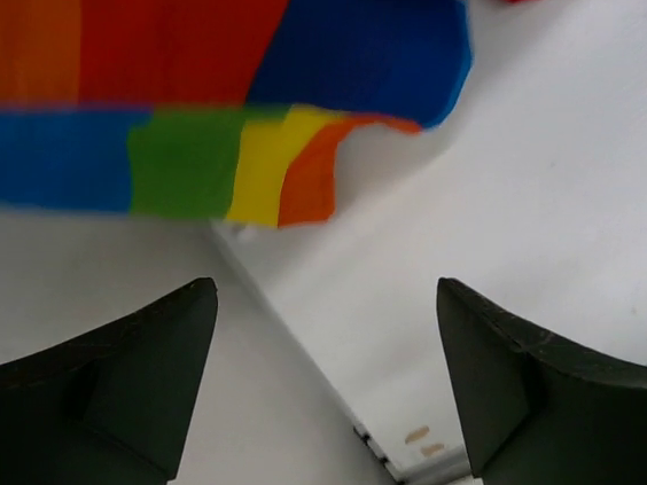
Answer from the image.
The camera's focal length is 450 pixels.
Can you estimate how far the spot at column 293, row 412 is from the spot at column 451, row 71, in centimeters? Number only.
35.9

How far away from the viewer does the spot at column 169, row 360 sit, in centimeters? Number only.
11.2

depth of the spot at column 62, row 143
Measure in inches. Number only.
6.0

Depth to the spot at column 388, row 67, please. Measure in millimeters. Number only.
218

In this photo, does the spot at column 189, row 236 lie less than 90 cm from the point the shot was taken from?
Yes.

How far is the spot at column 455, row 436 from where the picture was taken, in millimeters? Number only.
397

